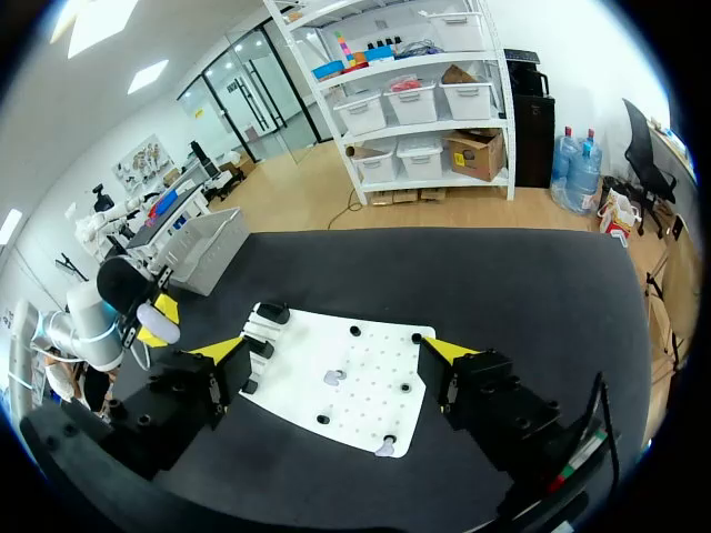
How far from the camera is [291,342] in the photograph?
1.042 feet

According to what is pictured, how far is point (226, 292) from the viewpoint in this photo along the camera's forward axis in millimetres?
467

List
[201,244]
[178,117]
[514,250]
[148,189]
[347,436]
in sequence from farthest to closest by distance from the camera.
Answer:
1. [178,117]
2. [148,189]
3. [201,244]
4. [514,250]
5. [347,436]

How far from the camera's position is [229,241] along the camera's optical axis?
53.3 cm

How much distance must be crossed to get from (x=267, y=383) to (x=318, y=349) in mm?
91

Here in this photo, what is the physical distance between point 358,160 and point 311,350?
1481 millimetres

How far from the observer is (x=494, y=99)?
106.1 centimetres

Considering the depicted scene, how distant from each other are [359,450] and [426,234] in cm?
32.7

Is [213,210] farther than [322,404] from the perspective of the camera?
Yes

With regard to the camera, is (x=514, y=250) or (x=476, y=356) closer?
(x=476, y=356)

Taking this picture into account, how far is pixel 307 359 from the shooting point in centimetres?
29.0

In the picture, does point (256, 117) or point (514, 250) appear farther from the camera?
point (256, 117)

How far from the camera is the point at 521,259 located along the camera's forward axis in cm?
26.5

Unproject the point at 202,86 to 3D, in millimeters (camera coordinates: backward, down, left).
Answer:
(-2909, -3246, 2606)

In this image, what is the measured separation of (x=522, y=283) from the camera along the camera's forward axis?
0.24 metres

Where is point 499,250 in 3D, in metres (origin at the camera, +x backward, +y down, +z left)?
(-0.292, -0.013, -0.233)

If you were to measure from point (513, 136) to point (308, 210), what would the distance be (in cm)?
175.6

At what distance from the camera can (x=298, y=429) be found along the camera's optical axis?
229mm

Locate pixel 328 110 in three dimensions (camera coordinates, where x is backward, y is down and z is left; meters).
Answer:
(-1.287, -0.950, 0.086)

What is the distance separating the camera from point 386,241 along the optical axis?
0.39 metres

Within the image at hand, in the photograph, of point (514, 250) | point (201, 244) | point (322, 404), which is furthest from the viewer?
point (201, 244)

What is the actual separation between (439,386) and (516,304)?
239 millimetres

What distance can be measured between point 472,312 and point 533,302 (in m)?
0.09
